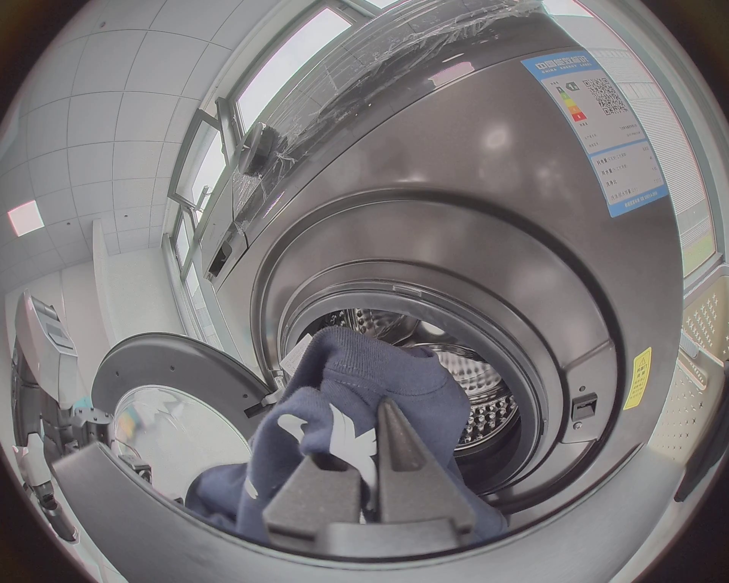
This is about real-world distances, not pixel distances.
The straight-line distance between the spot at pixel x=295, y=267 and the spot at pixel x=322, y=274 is 3.8 cm.
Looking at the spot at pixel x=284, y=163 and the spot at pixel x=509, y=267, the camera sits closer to the spot at pixel x=509, y=267.
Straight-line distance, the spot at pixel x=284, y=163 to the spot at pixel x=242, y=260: 14.7 cm.
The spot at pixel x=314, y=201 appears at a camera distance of 15.4 cm.
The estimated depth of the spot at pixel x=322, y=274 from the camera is 18.6 cm.
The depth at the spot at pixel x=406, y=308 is 14.3 cm.
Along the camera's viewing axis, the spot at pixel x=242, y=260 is 23.8 cm out.
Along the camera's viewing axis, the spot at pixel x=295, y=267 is 20.1 cm out.
